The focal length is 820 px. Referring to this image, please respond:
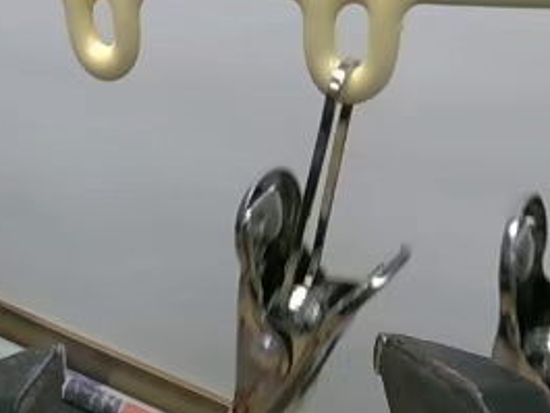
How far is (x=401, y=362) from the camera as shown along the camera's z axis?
101 mm

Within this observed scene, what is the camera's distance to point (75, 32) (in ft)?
0.551

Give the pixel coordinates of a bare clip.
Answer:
(289, 312)

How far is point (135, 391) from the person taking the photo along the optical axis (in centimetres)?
117.8

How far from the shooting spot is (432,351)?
9.8 centimetres

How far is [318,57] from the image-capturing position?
151 millimetres

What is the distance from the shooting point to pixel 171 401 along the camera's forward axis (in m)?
1.158

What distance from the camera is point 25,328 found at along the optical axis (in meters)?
1.210

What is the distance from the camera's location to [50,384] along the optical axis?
0.290 feet
